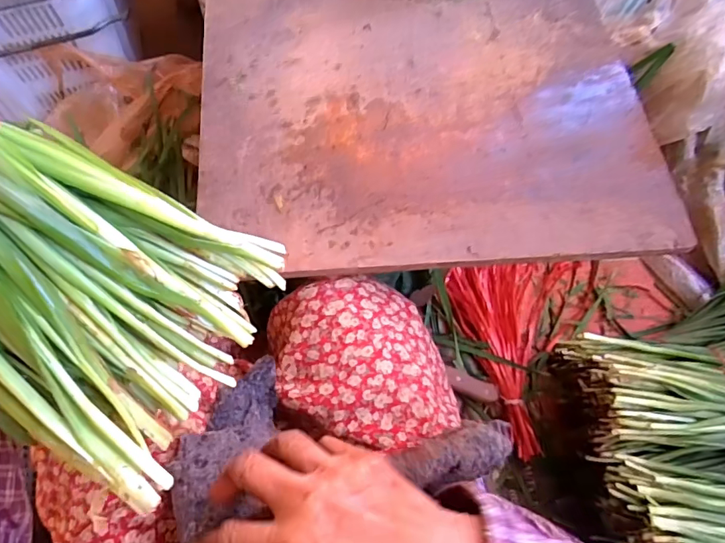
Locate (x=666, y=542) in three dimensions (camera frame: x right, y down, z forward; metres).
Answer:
(0.292, 0.266, 0.520)

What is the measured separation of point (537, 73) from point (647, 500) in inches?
18.08

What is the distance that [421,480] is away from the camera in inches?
11.27

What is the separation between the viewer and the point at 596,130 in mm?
533

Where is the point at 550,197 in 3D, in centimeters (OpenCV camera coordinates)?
(17.2, -6.9, 49.3)

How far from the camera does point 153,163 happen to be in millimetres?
769

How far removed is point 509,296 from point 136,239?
71.4 cm

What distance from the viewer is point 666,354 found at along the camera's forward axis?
0.685 m

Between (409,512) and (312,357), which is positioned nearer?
(409,512)

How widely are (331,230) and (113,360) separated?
26.7cm

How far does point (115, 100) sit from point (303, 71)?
44.7cm

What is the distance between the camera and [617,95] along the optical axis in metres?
0.558

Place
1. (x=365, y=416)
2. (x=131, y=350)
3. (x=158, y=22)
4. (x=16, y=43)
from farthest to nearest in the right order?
(x=158, y=22)
(x=16, y=43)
(x=365, y=416)
(x=131, y=350)

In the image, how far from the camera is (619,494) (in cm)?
57.4

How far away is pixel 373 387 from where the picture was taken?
1.295 ft

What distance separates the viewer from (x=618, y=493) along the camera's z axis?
22.50 inches

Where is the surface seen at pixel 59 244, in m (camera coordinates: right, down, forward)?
(-0.122, -0.011, 0.183)

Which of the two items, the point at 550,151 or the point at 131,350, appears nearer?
the point at 131,350

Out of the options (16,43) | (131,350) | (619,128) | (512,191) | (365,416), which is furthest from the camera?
(16,43)

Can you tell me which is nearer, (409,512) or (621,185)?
(409,512)

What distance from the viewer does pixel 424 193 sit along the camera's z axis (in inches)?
18.90

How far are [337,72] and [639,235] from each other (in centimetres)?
33.7

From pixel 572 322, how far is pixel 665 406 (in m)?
0.285
